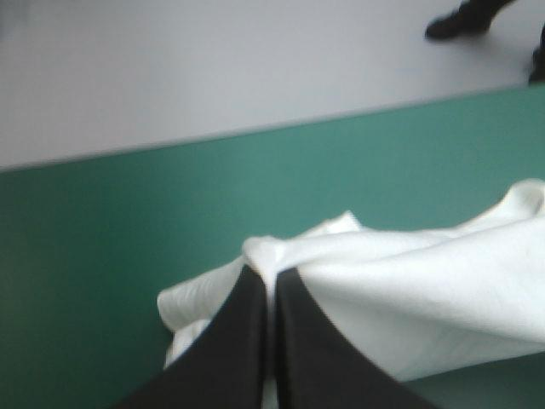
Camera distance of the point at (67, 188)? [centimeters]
40.0 cm.
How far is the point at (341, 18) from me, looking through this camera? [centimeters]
147.3 cm.
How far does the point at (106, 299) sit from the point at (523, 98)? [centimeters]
48.2 cm.
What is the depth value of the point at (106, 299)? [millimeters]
339 mm.
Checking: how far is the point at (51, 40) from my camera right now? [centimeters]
117.1 cm.
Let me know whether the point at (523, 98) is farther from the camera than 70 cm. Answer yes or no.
No.
